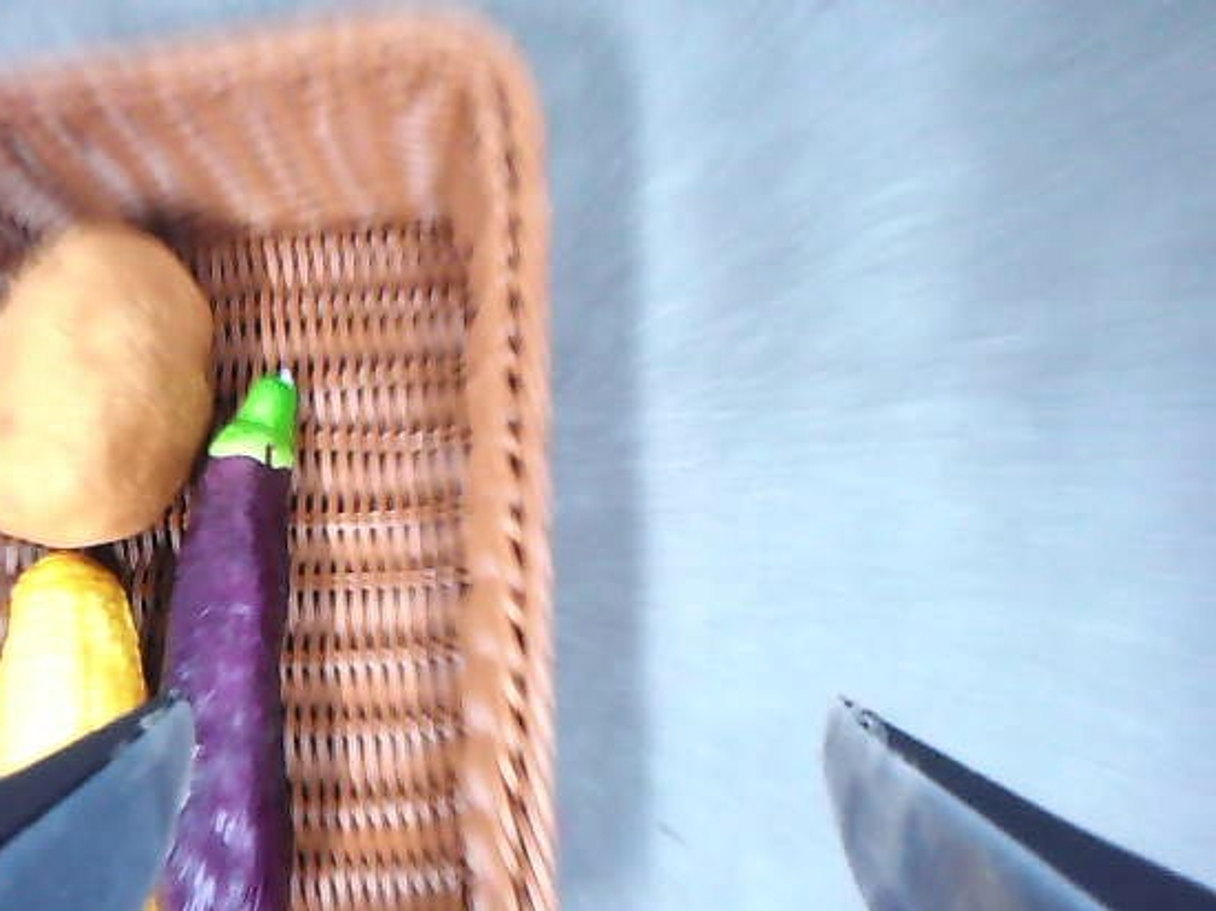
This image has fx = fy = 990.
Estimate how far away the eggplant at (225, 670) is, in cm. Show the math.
Physical size ~ 3.1 cm
Edges: (164, 669), (281, 671)
Apparent size = sqrt((281 - 164)**2 + (671 - 669)**2) = 117 px
Depth = focal length * physical size / apparent size = 990 * 3.1 / 117 = 26.2 cm
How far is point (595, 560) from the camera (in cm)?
30.3
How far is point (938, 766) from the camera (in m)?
0.084
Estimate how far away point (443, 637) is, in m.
0.306
